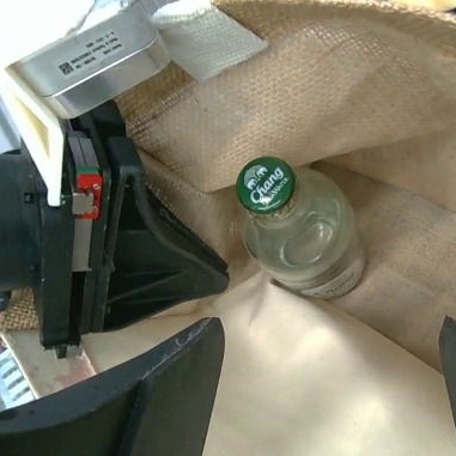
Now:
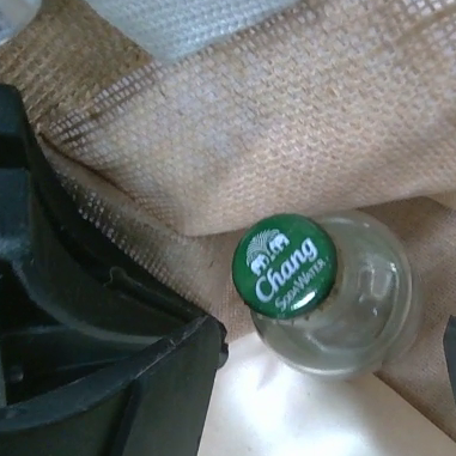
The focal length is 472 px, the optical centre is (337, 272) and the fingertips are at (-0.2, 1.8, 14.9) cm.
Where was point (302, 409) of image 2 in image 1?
[288, 328]
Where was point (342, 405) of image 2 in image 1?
[321, 327]
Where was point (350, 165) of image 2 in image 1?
[300, 131]
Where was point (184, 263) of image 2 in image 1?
[203, 213]
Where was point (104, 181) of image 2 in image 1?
[155, 159]
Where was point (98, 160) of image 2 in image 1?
[154, 144]
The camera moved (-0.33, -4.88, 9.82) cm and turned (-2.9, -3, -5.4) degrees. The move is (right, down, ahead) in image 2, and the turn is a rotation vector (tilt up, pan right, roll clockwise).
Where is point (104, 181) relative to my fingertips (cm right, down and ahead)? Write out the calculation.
Same point in image 1: (155, 159)
Lens distortion: small
With the camera's turn undone = (155, 159) rotated by (2.9, 3, 5.4) degrees = (193, 120)
Disparity in x = 193 - 104 = 89 px
Pixels from centre = 193 - 337 = -144 px
Depth = (focal length * move right - pixels from centre * move ahead) / disparity = (472 * (-0.33) - (-144) * 9.82) / 89 = (-155.76 - (-1414.08)) / 89 = 1258.32 / 89 = 14.1 cm
Right of the camera = (x - centre x) * depth / focal length = (104 - 337) * 14.1 / 472 = -7.0 cm
Down from the camera = (y - centre y) * depth / focal length = (181 - 272) * 14.1 / 472 = -2.7 cm
From the fingertips = (right, down, depth) - fingertips = (-7.0, -2.7, 14.1) - (-0.2, 1.8, 14.9) = (-6.8, -4.5, -0.8) cm
Between the fingers? no
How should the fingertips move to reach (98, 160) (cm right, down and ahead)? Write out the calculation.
Same point in image 1: (154, 144)
Lens distortion: small
With the camera's turn undone = (154, 144) rotated by (2.9, 3, 5.4) degrees = (193, 105)
Disparity in x = 193 - 98 = 95 px
Pixels from centre = 193 - 337 = -144 px
Depth = (focal length * move right - pixels from centre * move ahead) / disparity = (472 * (-0.33) - (-144) * 9.82) / 95 = (-155.76 - (-1414.08)) / 95 = 1258.32 / 95 = 13.2 cm
Right of the camera = (x - centre x) * depth / focal length = (98 - 337) * 13.2 / 472 = -6.7 cm
Down from the camera = (y - centre y) * depth / focal length = (160 - 272) * 13.2 / 472 = -3.1 cm
From the fingertips = (right, down, depth) - fingertips = (-6.7, -3.1, 13.2) - (-0.2, 1.8, 14.9) = (-6.5, -4.9, -1.7) cm
Between the fingers? no
